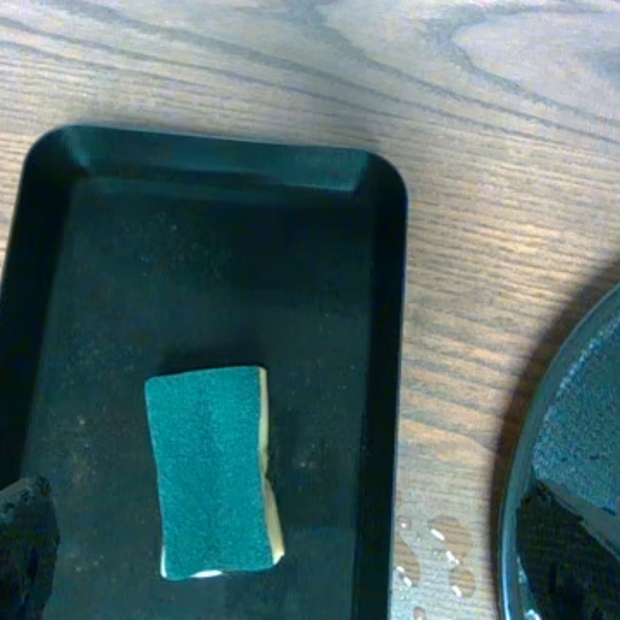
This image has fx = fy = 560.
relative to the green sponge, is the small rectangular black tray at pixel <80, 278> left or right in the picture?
left

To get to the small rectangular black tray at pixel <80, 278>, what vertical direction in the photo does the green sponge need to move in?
up

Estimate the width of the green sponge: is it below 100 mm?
Yep.

